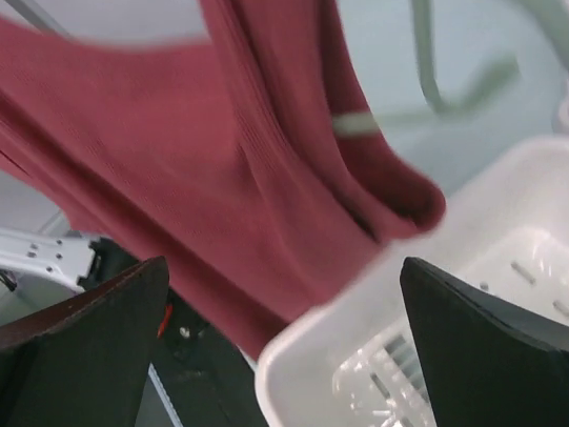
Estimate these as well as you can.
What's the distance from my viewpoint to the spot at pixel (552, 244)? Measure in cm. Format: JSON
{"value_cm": 43}
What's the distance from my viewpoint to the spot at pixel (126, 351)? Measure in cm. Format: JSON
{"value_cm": 11}
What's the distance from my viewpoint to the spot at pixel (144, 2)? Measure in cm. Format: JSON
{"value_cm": 65}
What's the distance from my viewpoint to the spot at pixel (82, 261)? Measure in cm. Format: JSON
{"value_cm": 50}
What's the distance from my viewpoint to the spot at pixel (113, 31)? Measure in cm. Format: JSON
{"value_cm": 65}
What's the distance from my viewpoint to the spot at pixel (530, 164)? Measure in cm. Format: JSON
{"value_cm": 35}
